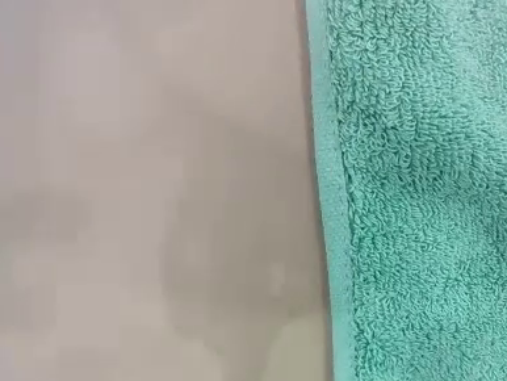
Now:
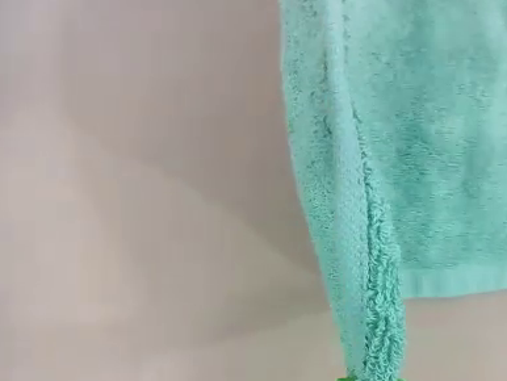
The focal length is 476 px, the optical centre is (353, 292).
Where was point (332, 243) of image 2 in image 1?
moved
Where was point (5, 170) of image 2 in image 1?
[139, 241]
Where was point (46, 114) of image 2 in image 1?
[226, 146]
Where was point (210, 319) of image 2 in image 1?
out of view
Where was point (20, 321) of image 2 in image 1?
out of view
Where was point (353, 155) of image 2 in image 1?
moved
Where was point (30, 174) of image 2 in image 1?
[191, 251]
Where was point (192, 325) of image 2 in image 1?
out of view
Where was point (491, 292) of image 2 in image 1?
out of view
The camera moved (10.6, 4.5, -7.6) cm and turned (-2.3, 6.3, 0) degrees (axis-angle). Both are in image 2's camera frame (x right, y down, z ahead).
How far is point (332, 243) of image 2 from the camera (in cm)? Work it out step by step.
Same point in image 1: it moved, so can't triangulate
Estimated depth ≈ 13.1 cm
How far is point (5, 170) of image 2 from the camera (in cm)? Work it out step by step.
Same point in image 1: (139, 241)
Lens distortion: too large to triangulate
Estimated depth ≈ 19.7 cm
